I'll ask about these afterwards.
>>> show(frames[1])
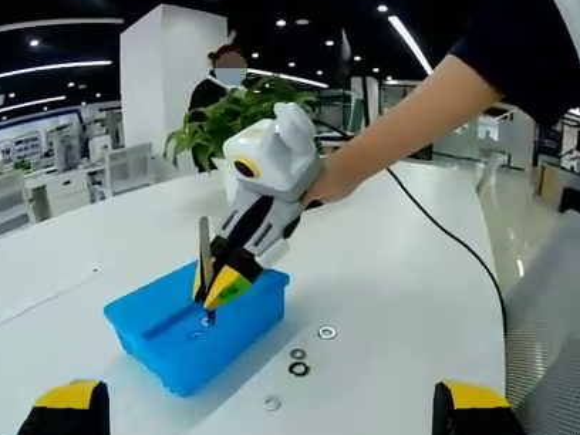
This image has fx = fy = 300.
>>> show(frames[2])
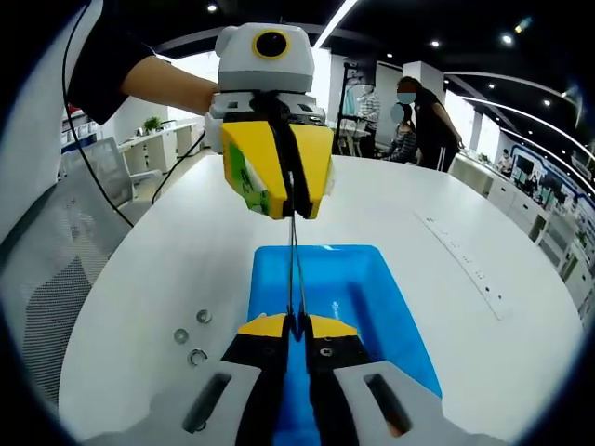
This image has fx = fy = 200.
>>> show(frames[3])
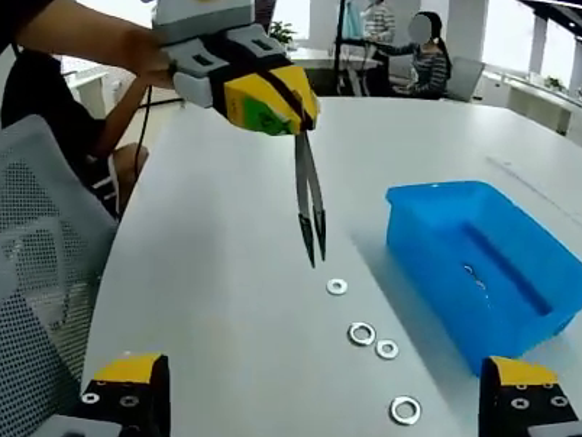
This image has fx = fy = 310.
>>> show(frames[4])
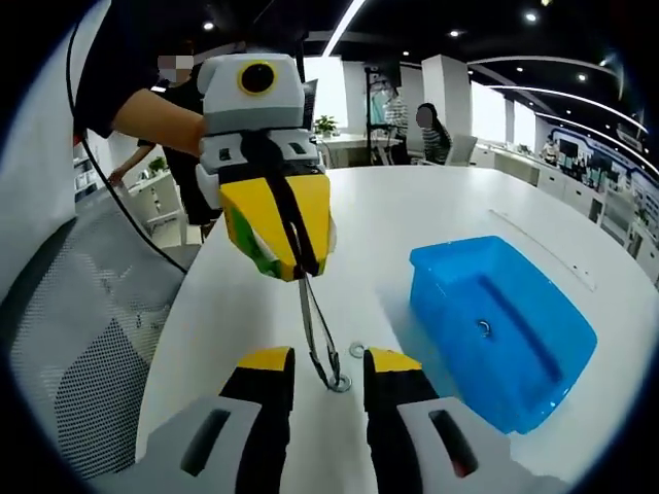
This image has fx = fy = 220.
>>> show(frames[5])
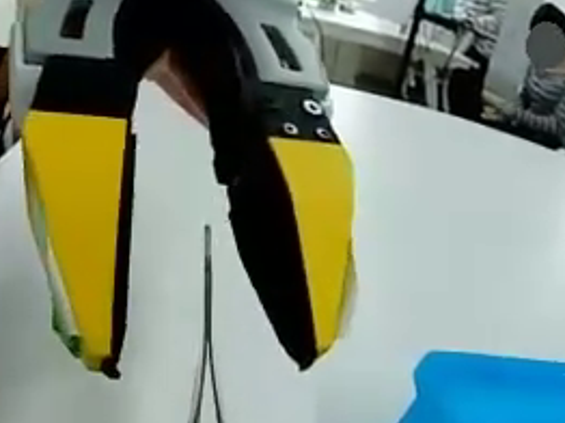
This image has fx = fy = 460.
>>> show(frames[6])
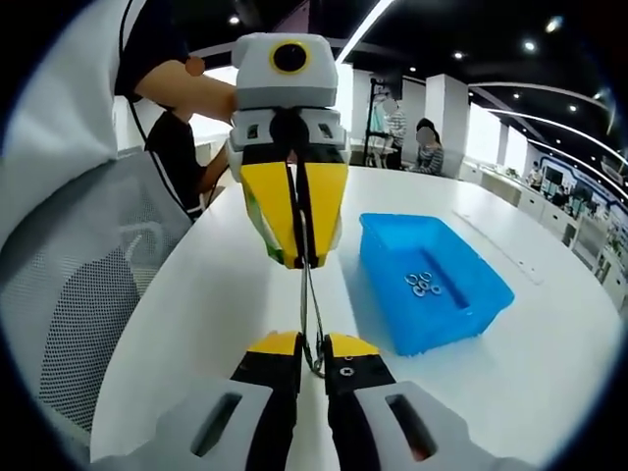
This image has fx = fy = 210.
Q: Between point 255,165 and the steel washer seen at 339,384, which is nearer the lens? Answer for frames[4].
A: point 255,165
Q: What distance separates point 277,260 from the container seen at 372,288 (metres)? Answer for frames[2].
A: 0.100
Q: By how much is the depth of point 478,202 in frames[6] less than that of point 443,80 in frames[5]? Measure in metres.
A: 1.671
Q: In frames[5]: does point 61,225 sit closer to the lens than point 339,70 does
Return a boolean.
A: true
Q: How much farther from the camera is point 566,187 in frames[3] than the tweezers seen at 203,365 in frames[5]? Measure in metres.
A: 0.197
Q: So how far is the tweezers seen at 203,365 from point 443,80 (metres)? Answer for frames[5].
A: 2.350
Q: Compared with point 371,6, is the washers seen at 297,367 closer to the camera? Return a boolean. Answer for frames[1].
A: true
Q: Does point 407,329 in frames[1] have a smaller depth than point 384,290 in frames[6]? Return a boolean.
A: false
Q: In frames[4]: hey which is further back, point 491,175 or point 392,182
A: point 491,175
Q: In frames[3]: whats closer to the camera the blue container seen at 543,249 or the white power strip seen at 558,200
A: blue container
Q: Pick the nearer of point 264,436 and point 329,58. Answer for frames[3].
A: point 264,436
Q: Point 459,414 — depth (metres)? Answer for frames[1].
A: 0.069
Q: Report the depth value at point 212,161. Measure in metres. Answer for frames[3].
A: 0.439
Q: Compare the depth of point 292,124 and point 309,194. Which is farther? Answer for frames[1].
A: point 309,194
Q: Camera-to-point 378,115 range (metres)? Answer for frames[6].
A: 1.686
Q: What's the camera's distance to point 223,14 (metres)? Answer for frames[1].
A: 3.356
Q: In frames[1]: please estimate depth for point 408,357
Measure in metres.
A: 0.256
